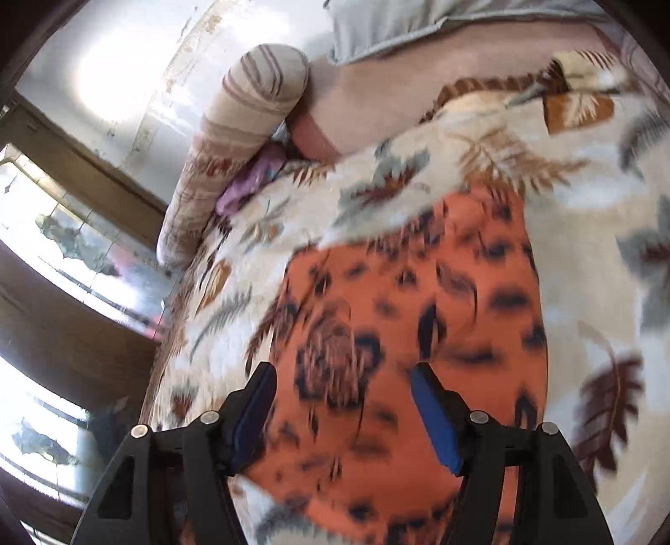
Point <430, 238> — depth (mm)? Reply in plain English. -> Relative to the camera, point <430, 238> sits at a depth of 186 mm.
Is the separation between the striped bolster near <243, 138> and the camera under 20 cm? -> no
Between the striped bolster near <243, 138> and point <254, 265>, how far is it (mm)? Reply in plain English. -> From point <254, 265> to the striped bolster near <243, 138> it is 232 mm.
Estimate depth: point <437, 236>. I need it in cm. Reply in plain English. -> The range from the camera to point <437, 236> is 18.2 cm.
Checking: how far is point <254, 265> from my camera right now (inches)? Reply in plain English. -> Measured from the camera, point <254, 265> is 17.4 in away.
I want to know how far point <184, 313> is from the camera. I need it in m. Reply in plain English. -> The distance from the camera to point <184, 313> is 0.601 m.
